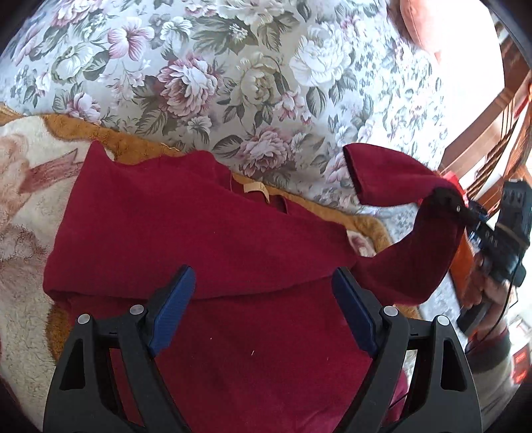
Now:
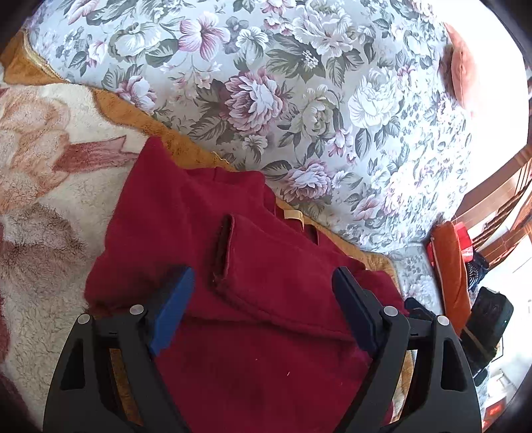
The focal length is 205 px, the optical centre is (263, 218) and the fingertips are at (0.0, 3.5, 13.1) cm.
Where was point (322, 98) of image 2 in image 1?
[259, 65]
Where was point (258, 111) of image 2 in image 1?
[194, 93]
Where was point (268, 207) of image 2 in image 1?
[224, 184]
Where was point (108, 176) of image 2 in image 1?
[62, 187]
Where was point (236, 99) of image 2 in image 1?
[170, 87]
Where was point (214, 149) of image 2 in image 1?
[162, 140]
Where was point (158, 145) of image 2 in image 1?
[97, 147]
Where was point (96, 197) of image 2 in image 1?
[53, 206]
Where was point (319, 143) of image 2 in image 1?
[266, 109]
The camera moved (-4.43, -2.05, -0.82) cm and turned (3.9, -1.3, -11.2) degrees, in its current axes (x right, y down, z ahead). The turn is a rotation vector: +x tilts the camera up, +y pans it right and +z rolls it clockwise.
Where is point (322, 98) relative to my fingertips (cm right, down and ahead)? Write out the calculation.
Match in image 1: (259, 65)
Lens distortion: too large to triangulate
Estimated depth ≈ 24.3 cm
Right of the camera ≈ 8.2 cm
Down from the camera ≈ -16.6 cm
Offset = (right, down, depth) - fingertips = (8.2, -16.6, 24.3) - (0.0, 3.5, 13.1) = (8.2, -20.1, 11.2) cm
Between the fingers? no
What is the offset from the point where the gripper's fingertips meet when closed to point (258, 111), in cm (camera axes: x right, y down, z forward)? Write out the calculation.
Match in image 1: (194, 93)
Lens distortion: too large to triangulate
Estimated depth ≈ 23.1 cm
Right of the camera ≈ -0.6 cm
Down from the camera ≈ -13.3 cm
Offset = (right, down, depth) - fingertips = (-0.6, -13.3, 23.1) - (0.0, 3.5, 13.1) = (-0.6, -16.8, 10.0) cm
Between the fingers? no
